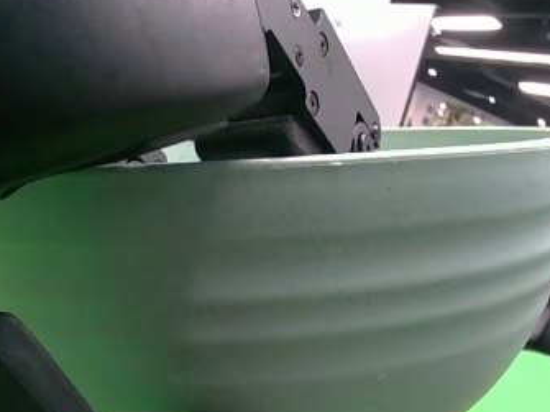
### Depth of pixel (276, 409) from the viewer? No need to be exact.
About 10 cm.

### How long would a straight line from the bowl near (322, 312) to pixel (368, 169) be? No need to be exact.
About 2 cm.

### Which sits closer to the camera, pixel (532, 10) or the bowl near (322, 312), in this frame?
The bowl near (322, 312).

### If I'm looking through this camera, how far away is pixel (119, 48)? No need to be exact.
About 6 cm.

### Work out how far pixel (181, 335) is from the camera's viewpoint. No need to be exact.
About 10 cm.

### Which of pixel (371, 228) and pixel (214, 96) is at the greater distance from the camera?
Pixel (371, 228).

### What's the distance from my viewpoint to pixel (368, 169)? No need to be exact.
About 9 cm.

